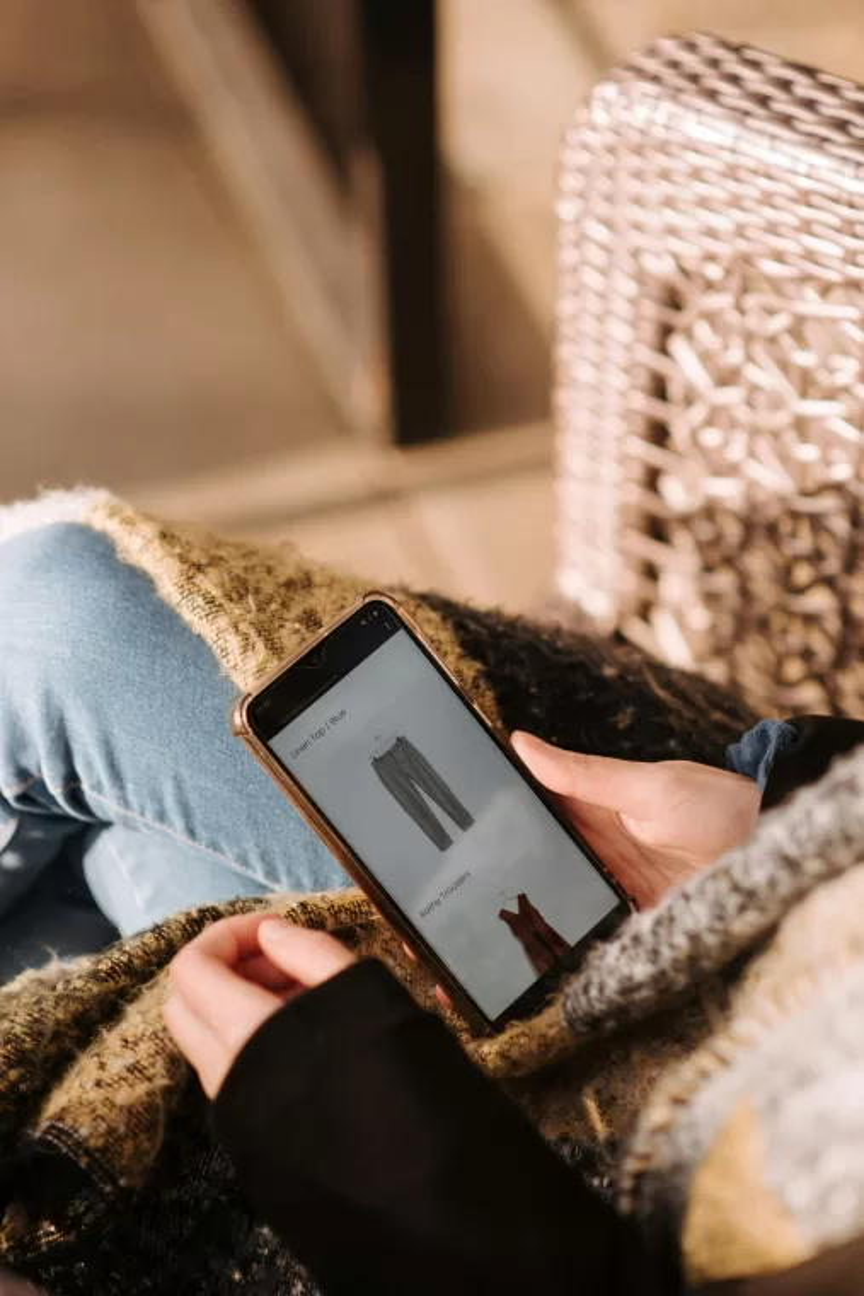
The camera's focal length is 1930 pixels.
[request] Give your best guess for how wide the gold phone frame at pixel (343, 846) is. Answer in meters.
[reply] About 0.071 meters.
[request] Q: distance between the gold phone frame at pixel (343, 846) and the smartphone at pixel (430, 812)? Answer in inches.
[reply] About 1.5 inches.
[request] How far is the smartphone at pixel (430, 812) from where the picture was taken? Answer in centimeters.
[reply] About 68.1 centimeters.
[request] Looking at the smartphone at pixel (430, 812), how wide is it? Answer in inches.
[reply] About 2.8 inches.
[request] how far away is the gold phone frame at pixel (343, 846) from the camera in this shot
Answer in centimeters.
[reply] About 66.2 centimeters.
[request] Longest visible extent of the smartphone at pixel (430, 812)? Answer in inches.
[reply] About 5.8 inches.
